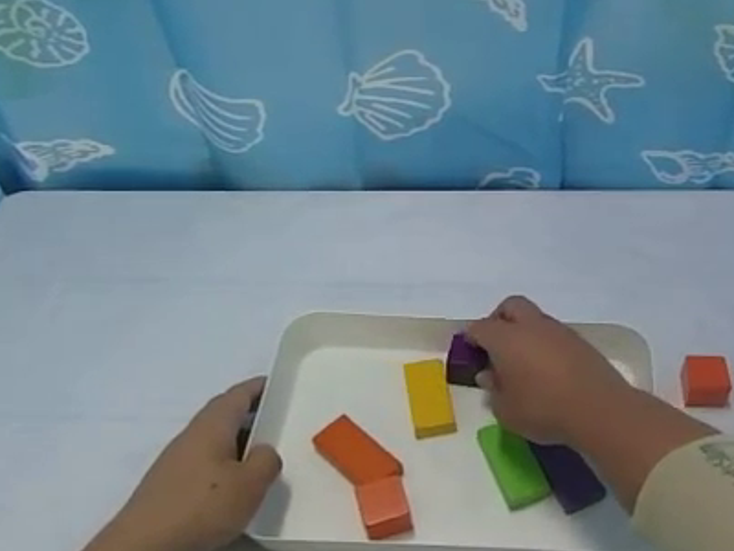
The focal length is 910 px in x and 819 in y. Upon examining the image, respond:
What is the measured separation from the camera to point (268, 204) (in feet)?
2.718

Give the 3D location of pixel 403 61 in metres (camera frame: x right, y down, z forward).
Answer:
(0.030, -0.195, 0.742)

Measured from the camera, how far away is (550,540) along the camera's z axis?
609mm

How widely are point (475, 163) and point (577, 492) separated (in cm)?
36.6

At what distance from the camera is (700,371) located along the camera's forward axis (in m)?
0.651

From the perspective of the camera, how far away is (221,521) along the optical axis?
573 mm

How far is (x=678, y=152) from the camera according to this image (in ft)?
2.533

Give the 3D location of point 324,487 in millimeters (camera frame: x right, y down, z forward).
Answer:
(-25, 153, 636)

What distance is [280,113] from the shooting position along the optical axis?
0.783 metres

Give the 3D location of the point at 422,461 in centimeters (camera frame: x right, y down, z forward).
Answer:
(4.1, 13.9, 64.4)

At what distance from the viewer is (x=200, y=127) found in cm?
81.7

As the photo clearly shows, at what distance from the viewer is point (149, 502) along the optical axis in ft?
1.819

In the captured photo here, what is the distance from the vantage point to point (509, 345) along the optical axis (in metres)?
0.593

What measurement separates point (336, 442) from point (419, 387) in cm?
7.2
